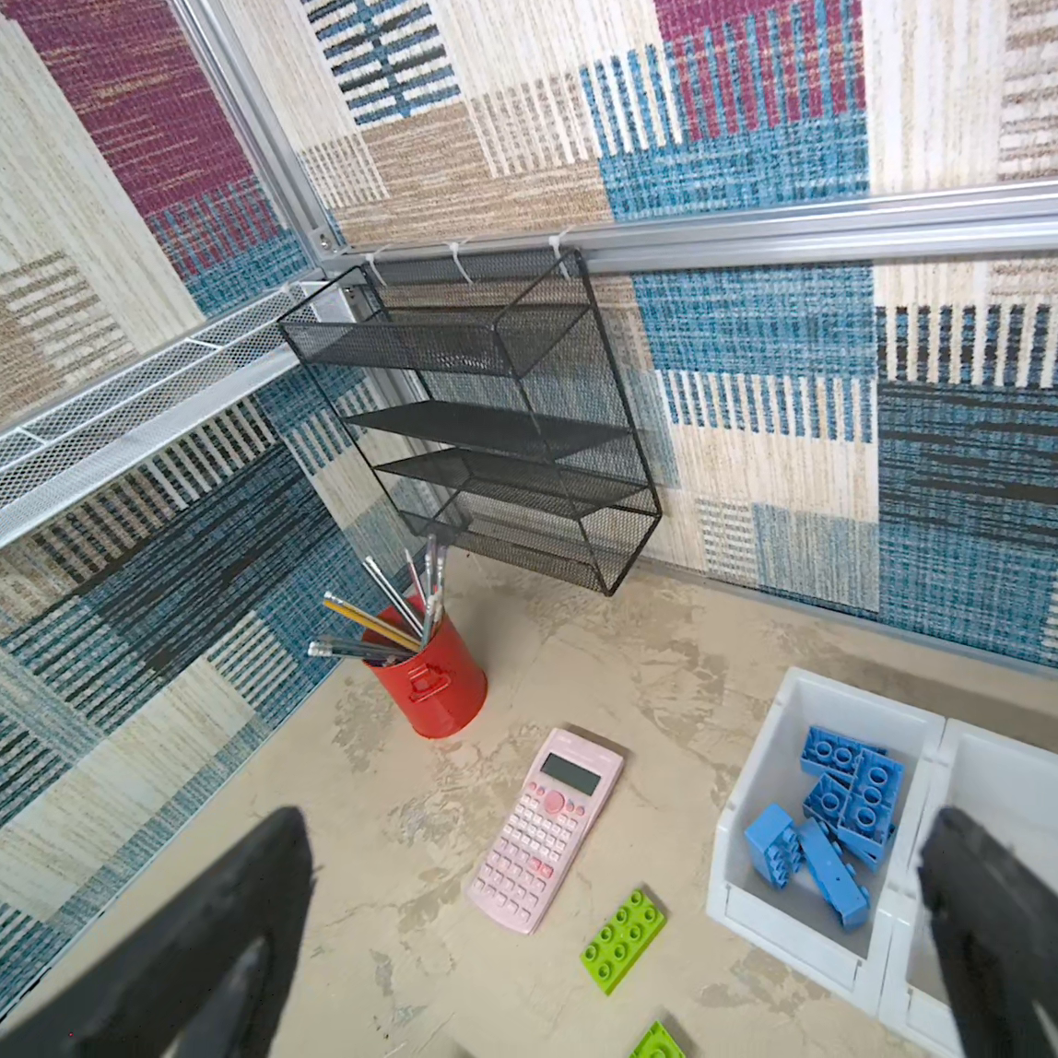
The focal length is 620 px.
> Which way should I push the pencil cup at [435, 683] to get it farther from the green lego at [638, 922]: right or left, from the camera's view?
left
> If my eyes are on the green lego at [638, 922] and I'm where the camera is, should I glance left or right to spot the pencil cup at [435, 683]?
left
> A curtain is lowered over the photo from its top edge. Which of the pencil cup at [435, 683] or the green lego at [638, 922] gets covered first?
the pencil cup
